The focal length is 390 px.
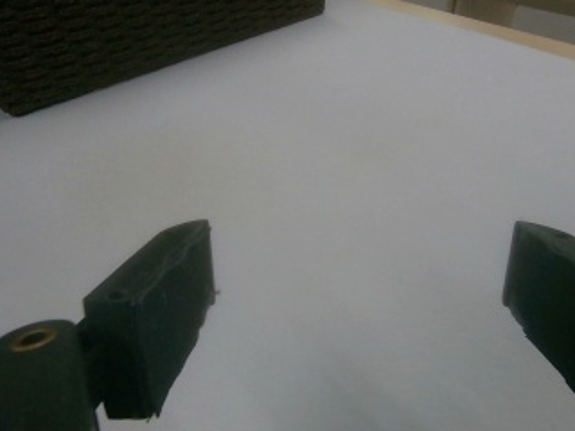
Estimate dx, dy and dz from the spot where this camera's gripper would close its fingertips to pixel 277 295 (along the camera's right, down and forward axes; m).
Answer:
(-0.024, 0.035, 0.093)

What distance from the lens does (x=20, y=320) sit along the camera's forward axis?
0.211 metres

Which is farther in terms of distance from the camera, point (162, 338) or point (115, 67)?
point (115, 67)

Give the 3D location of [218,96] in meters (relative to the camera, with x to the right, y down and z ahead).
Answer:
(-0.062, -0.110, 0.366)

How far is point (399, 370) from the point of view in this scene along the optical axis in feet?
0.551

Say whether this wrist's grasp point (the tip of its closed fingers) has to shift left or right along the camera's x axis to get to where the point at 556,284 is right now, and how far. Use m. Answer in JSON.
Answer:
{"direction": "right", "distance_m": 0.036}

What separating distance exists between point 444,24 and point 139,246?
427 millimetres

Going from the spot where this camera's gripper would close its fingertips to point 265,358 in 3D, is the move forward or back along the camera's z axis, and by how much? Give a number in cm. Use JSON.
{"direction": "forward", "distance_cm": 6.9}

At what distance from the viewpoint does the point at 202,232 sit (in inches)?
3.64

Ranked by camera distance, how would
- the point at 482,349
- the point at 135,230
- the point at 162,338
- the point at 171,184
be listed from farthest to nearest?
the point at 171,184 > the point at 135,230 > the point at 482,349 > the point at 162,338

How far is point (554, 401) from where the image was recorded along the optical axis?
0.149 m

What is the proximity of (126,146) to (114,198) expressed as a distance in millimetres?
62

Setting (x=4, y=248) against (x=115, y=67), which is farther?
(x=115, y=67)

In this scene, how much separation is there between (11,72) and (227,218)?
0.816ft

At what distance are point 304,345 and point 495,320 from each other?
0.301ft

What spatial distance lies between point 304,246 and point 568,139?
0.717 feet

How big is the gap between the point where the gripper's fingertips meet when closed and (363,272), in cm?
10.2

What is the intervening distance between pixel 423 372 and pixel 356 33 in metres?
0.404

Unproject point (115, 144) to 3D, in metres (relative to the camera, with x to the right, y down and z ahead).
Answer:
(-0.135, -0.056, 0.323)

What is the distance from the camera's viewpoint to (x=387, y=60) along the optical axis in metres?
0.393

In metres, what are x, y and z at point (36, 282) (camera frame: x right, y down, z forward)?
(-0.137, 0.037, 0.228)

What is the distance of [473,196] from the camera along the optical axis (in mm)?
238

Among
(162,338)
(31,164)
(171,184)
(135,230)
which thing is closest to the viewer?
(162,338)

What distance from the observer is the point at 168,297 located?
0.075 m

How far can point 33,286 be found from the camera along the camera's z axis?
0.226m

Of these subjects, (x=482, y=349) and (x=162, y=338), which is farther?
(x=482, y=349)

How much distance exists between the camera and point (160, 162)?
29.9 cm
